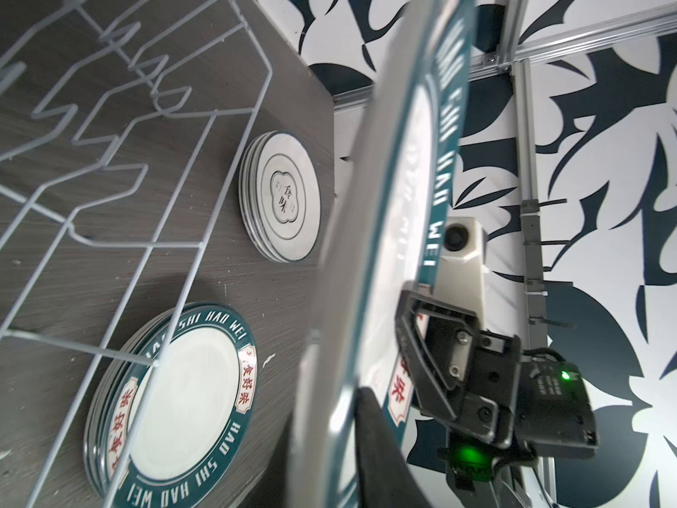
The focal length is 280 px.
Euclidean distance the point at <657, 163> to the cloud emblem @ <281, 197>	0.729 meters.
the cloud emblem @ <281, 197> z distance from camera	0.476 meters.
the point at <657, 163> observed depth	0.565 meters.
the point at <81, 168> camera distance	0.236 meters.
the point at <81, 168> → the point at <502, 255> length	0.739 meters.
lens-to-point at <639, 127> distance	0.576 meters.
